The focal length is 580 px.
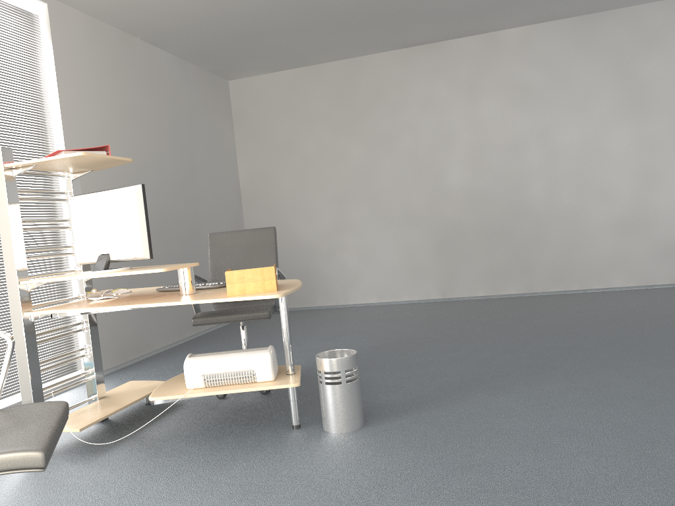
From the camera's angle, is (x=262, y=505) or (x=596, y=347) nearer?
(x=262, y=505)

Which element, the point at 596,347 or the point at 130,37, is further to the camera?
the point at 130,37

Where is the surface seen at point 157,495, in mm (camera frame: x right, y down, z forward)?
(-720, 973, 2343)

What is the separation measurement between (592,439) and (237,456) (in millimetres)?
1552

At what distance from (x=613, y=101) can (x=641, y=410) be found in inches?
178

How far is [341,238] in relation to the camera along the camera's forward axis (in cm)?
720

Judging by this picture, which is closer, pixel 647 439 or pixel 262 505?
pixel 262 505

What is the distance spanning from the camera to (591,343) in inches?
162

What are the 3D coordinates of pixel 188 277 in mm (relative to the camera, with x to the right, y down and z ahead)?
(-755, 122, 2971)

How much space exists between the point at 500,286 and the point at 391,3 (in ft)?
10.8

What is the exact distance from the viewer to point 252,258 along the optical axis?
4066mm

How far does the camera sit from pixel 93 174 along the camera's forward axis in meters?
4.82

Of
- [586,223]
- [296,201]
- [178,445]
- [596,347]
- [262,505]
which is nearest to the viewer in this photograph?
[262,505]

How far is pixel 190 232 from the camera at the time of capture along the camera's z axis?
624cm

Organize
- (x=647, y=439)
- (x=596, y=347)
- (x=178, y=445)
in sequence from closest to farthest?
(x=647, y=439) < (x=178, y=445) < (x=596, y=347)

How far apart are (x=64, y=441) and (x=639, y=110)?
6.13 meters

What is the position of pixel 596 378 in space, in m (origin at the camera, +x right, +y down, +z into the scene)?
(1.46, 0.71, 3.29)

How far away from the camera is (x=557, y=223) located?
6.50 meters

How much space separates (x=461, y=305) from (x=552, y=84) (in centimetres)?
263

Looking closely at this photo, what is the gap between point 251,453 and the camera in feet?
8.84

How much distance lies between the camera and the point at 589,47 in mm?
6289

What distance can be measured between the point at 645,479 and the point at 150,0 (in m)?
4.72

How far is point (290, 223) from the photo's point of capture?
24.2ft
